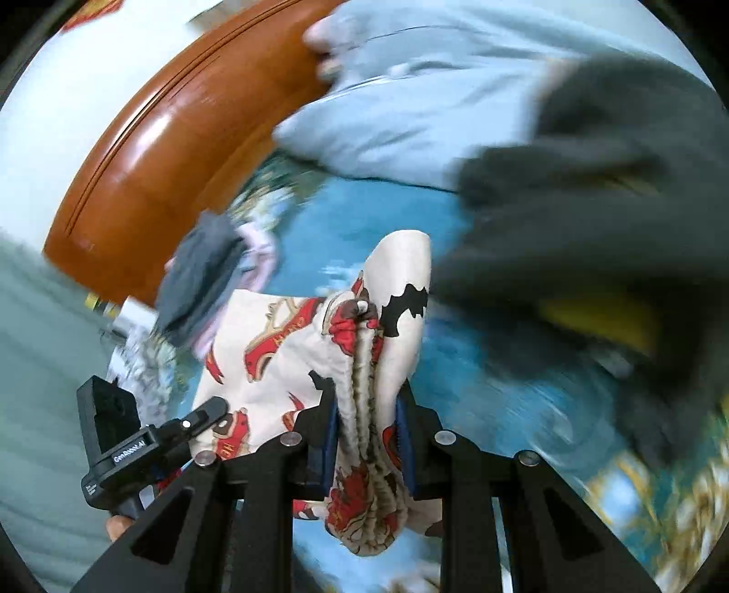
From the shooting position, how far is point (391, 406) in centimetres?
10.5

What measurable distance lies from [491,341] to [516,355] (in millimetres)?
30

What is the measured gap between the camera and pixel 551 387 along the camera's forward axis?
20.6 centimetres

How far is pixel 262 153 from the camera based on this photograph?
859 millimetres

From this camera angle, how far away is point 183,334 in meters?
0.463

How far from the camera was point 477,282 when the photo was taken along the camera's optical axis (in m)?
0.170

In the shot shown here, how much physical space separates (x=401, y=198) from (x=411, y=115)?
0.159 metres

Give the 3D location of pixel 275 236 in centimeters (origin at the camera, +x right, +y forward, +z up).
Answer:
(-19.4, 58.2, 17.1)

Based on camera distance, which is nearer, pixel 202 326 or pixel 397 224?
pixel 397 224

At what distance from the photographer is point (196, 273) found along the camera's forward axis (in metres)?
0.435

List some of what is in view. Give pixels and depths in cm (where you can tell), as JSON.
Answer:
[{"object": "dark garment", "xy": [592, 205]}, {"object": "wooden headboard", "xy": [160, 160], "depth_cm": 64.1}]

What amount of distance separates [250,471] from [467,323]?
0.857 ft

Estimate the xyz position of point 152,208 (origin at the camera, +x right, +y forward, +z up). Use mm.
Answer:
(-714, 701, 355)

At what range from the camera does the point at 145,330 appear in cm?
78.0

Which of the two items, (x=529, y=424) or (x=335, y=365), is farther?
(x=529, y=424)

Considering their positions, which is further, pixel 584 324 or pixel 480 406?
pixel 480 406

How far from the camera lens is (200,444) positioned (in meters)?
0.185

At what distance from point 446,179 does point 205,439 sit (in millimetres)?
406
